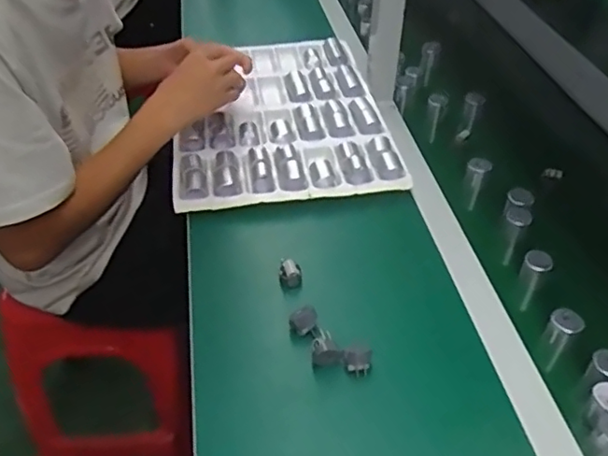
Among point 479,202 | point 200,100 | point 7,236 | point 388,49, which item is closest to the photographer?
point 7,236

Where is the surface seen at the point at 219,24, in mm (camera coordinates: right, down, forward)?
(-188, -455, 1316)

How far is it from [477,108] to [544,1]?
1.033 m

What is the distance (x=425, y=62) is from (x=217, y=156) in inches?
17.26

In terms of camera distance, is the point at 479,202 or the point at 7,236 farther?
the point at 479,202

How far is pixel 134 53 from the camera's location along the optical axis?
0.874 meters

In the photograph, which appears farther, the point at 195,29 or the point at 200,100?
the point at 195,29

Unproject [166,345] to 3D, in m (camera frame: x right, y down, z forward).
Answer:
(-0.241, 0.206, 1.030)

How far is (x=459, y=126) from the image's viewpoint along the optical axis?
0.875 m

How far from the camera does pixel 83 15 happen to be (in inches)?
29.94

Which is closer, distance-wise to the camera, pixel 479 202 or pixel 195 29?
pixel 479 202

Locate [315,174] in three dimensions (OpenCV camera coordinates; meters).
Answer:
(0.015, -0.071, 0.779)

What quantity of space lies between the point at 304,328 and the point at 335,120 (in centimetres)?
37.4

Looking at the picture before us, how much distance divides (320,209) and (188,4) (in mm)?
717

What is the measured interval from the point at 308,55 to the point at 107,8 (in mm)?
338

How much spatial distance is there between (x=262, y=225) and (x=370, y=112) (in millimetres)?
270

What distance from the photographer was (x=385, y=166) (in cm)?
78.4

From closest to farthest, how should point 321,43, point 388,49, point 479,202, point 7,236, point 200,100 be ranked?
point 7,236, point 200,100, point 479,202, point 388,49, point 321,43

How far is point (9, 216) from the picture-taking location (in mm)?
613

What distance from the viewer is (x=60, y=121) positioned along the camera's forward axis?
682 mm

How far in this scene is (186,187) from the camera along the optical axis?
0.744 m

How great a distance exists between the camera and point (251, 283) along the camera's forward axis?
671mm

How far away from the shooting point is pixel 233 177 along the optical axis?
0.766 meters
